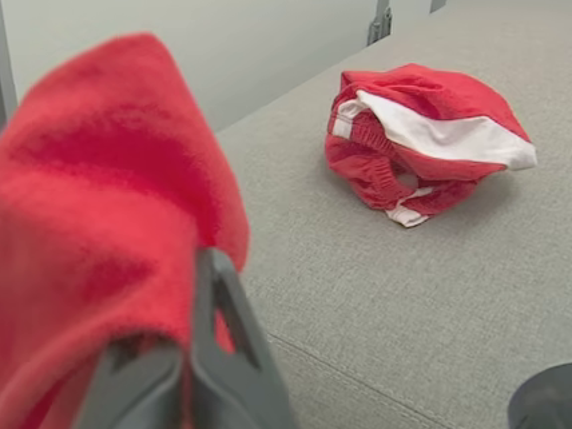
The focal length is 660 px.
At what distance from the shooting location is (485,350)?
1.424ft

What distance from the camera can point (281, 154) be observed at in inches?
25.10

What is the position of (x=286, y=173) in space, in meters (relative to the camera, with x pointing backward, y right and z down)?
(-0.603, 0.000, -0.038)

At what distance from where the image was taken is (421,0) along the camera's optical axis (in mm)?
1577

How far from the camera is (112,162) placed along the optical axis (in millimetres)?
105

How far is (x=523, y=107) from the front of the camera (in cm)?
72.5

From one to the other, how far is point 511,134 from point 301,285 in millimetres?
201

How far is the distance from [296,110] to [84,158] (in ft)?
2.15

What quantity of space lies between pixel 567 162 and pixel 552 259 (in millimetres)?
157

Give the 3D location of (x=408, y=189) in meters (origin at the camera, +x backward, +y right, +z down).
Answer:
(-0.527, 0.094, -0.020)

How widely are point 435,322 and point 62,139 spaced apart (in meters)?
0.38

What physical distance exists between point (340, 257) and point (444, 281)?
76 mm

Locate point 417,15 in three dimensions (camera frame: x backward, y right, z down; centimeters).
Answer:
(-161.3, 31.0, -47.5)

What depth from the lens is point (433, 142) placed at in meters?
0.51

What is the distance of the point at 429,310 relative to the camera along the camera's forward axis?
1.507 ft

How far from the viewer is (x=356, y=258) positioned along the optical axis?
1.644 feet

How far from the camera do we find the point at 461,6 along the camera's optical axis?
1144 millimetres

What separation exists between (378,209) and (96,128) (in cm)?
45.5
